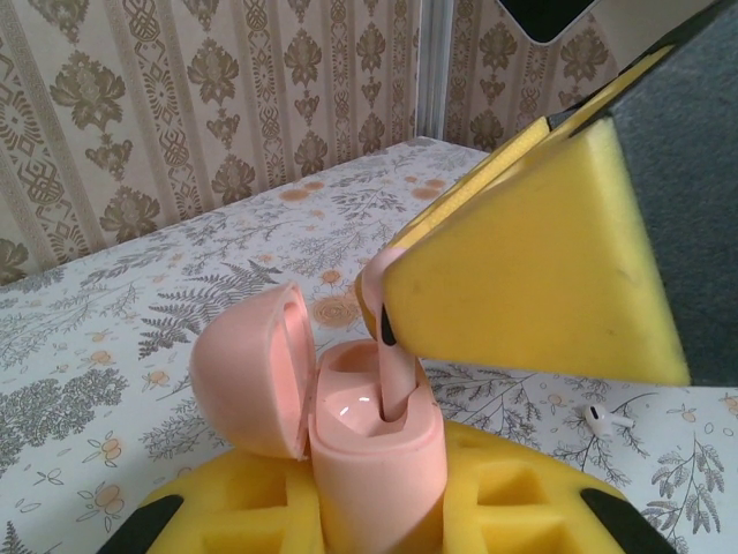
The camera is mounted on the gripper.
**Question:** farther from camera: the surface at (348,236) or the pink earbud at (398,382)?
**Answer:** The surface at (348,236).

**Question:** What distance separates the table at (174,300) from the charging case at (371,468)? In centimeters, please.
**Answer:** Roughly 40.8 cm.

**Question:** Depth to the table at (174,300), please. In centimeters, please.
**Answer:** Roughly 42.1 cm.

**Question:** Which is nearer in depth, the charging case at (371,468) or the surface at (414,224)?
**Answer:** The charging case at (371,468).

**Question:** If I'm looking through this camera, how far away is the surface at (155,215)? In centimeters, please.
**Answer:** Roughly 54.2 cm.

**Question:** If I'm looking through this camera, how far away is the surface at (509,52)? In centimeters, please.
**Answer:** Roughly 72.9 cm.

